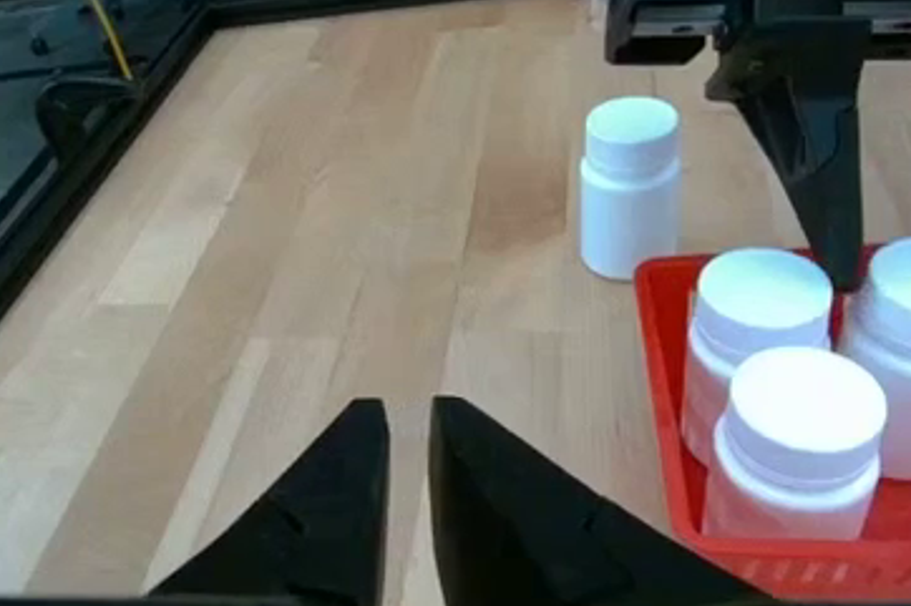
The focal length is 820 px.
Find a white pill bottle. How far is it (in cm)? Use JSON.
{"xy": [627, 164], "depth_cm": 31.2}
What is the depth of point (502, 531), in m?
0.076
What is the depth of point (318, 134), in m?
0.495
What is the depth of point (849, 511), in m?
0.198
